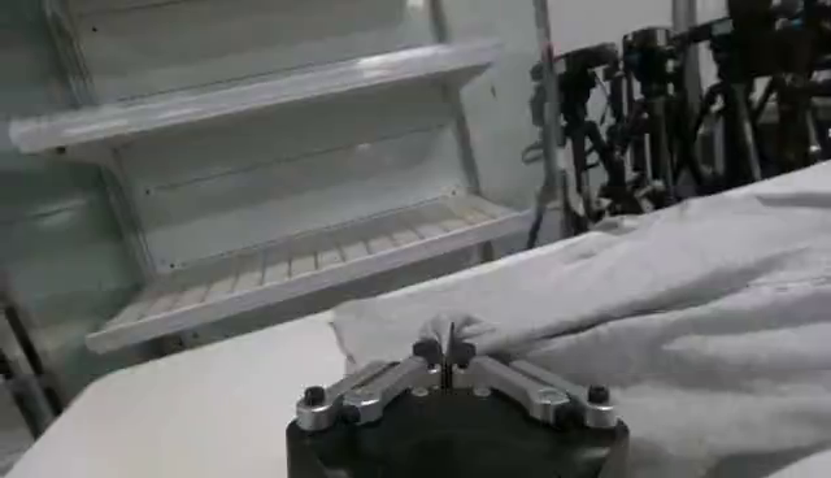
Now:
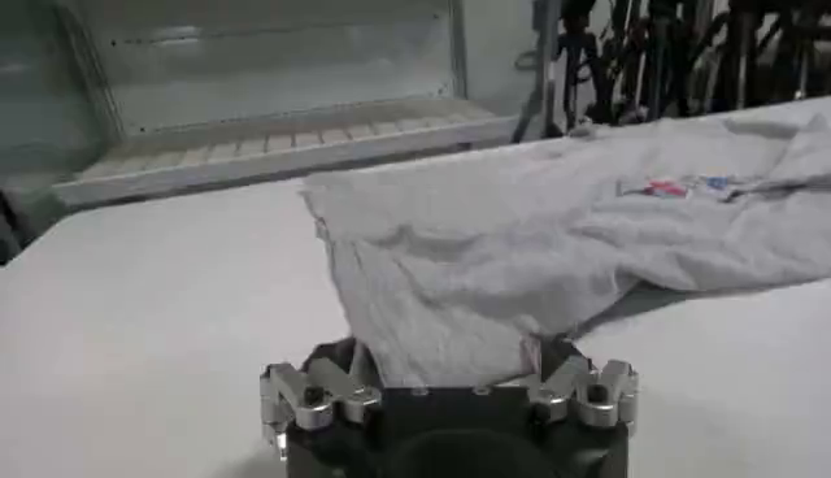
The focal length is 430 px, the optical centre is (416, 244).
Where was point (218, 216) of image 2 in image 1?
[244, 360]
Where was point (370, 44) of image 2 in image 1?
[382, 159]
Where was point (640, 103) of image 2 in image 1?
[653, 177]
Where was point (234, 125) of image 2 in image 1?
[259, 251]
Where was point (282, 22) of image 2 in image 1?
[298, 152]
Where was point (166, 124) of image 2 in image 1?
[195, 257]
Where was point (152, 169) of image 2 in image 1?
[180, 306]
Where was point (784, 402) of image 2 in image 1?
out of view
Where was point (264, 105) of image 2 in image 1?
[286, 228]
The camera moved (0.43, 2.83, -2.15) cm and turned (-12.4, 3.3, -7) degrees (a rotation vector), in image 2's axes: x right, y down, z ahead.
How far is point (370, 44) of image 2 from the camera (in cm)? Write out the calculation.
Match in image 1: (382, 159)
Lens distortion: small
With the camera's turn undone = (382, 159) rotated by (12.4, -3.3, 7) degrees = (371, 50)
Parallax in y = 50 − 44 = 6 px, too small to triangulate
Depth ≈ 115.5 cm
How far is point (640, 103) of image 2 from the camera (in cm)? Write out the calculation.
Match in image 1: (653, 177)
Lens distortion: small
With the camera's turn undone = (653, 177) rotated by (12.4, -3.3, 7) degrees = (645, 110)
Parallax in y = 110 − 103 = 7 px, too small to triangulate
Depth ≈ 118.8 cm
